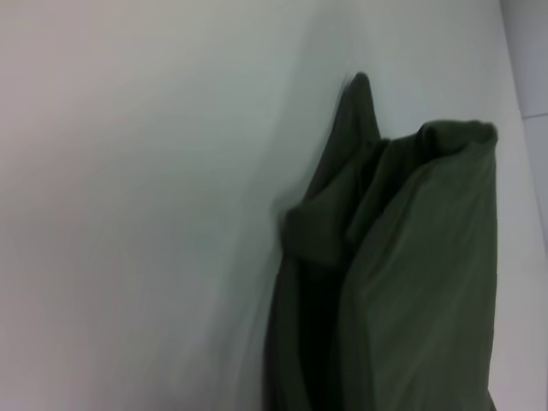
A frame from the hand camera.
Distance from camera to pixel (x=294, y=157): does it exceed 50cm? No.
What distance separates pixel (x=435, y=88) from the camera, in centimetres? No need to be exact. Approx. 44cm.
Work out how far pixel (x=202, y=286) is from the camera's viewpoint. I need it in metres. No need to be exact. Approx. 0.17m.
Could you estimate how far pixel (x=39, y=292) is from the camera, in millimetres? Approx. 119mm.
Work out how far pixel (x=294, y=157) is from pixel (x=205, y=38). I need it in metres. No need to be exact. Approx. 0.07m.
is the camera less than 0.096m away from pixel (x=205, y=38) No.
